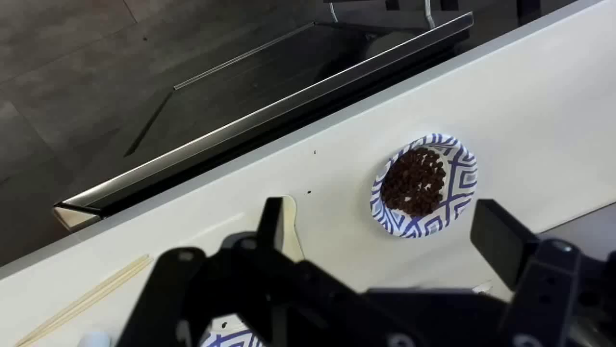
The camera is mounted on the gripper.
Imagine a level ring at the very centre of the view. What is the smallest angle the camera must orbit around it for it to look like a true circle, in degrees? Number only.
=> 28
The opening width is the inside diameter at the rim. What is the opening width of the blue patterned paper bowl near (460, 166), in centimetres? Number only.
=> 13.3
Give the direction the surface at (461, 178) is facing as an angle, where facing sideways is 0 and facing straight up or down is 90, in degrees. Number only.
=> 27
